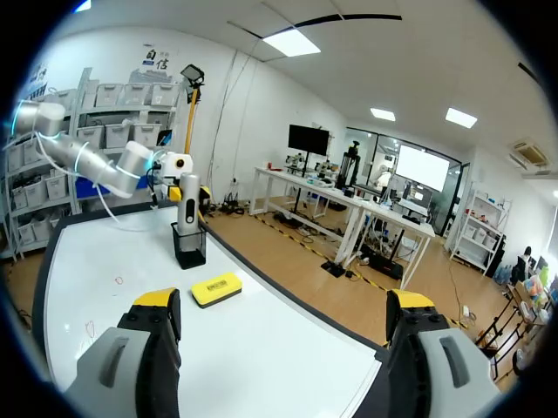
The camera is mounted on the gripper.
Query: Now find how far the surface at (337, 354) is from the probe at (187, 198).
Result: roughly 0.44 metres
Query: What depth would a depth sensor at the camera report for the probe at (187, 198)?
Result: Roughly 0.36 metres from the viewpoint.
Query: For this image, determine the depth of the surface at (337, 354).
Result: The camera is 0.25 metres from the surface at (337, 354).
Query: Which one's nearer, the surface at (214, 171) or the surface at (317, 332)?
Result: The surface at (317, 332) is closest.
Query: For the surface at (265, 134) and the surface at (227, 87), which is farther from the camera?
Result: The surface at (265, 134) is more distant.
